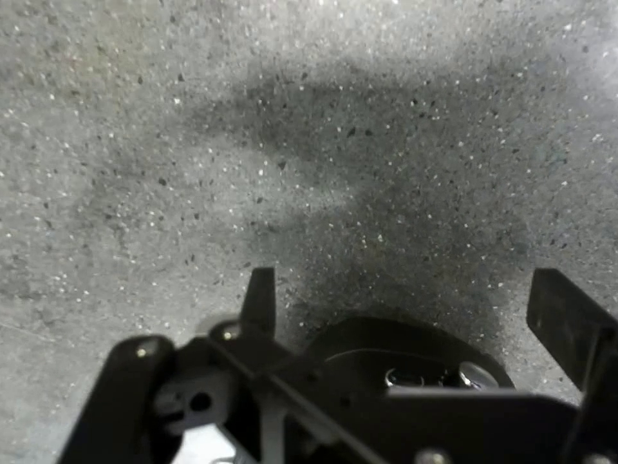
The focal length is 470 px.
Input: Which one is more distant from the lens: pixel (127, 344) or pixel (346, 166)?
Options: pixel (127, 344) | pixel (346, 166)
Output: pixel (346, 166)
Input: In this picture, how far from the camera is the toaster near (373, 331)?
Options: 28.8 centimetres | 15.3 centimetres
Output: 28.8 centimetres
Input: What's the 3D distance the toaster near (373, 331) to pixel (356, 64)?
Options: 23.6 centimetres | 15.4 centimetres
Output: 15.4 centimetres
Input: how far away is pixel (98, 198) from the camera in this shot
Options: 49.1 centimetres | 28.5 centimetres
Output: 28.5 centimetres
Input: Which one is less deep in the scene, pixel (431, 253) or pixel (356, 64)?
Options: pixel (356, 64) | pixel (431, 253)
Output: pixel (356, 64)
